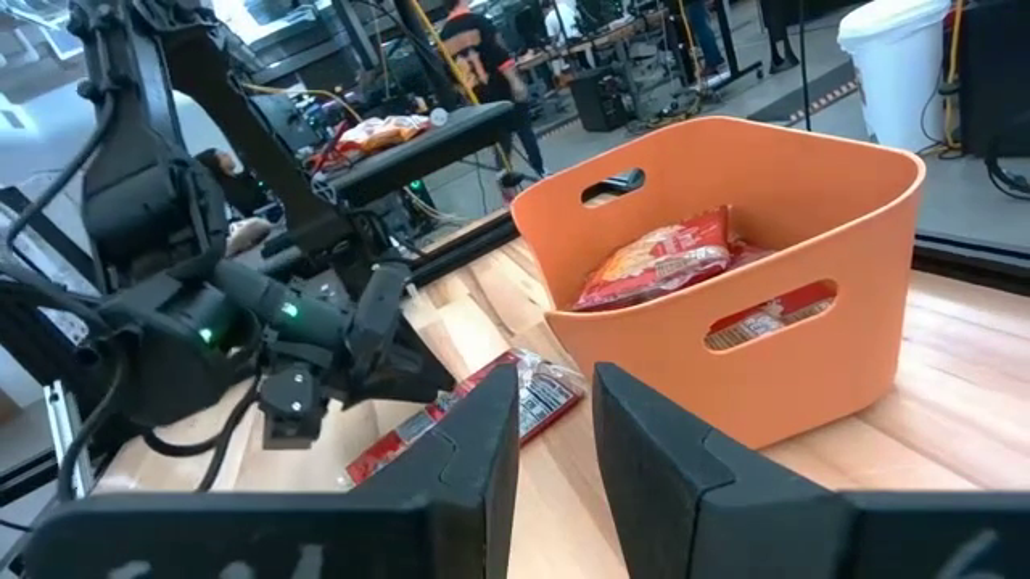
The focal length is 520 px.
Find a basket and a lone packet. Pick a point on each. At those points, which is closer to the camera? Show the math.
Basket: at (837, 344), depth: about 25.0 cm
Lone packet: at (551, 401), depth: about 37.2 cm
Compare the depths: 25.0 < 37.2
Closer: basket
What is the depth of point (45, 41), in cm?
351.3
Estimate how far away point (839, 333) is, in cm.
24.5
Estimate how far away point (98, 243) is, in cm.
32.1
